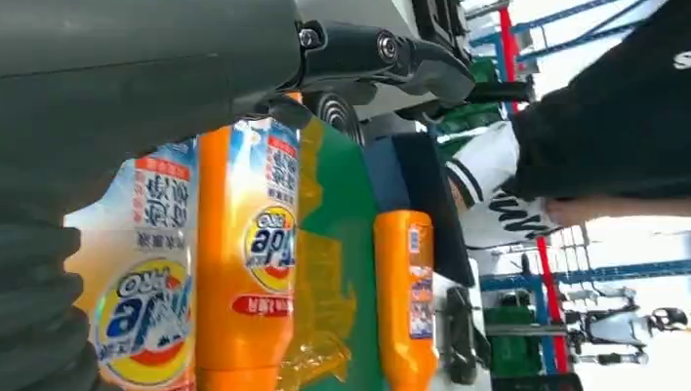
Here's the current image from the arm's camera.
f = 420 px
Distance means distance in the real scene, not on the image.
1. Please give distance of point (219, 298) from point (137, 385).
~3.1 inches
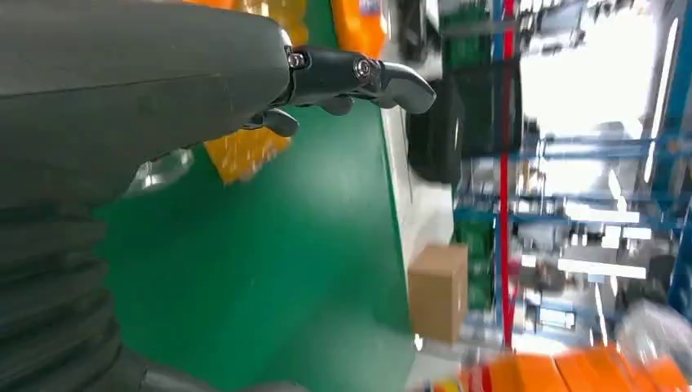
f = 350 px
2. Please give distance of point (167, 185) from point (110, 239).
~2.6 inches
